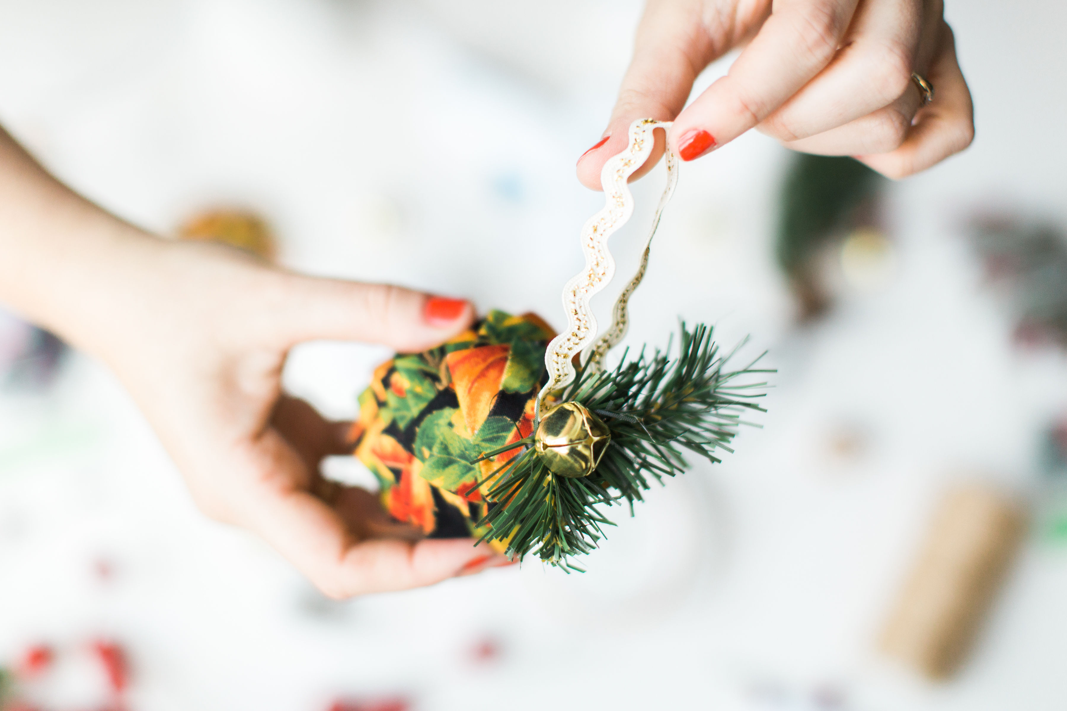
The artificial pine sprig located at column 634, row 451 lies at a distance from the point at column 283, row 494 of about 16.1 cm.
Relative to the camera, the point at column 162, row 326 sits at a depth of 30.7 cm.
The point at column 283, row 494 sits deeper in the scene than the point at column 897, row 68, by 7.5 cm.
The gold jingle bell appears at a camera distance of 21.9 cm.
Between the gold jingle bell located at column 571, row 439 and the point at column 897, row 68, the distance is 16.2 cm.
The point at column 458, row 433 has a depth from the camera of 25.7 cm.
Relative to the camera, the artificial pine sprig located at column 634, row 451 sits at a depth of 24.5 cm.
